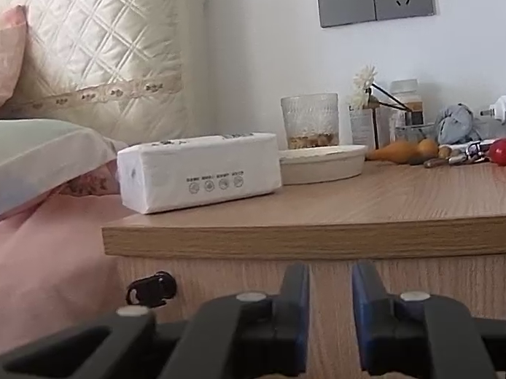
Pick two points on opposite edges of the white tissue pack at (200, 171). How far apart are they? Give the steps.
Actual size ~ 15.0 cm
Edge pixels: (119, 181), (278, 162)
Apparent size = sqrt((278 - 119)**2 + (181 - 162)**2) = 160 px
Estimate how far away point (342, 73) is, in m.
0.80
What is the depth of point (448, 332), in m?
0.09
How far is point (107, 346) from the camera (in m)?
0.08
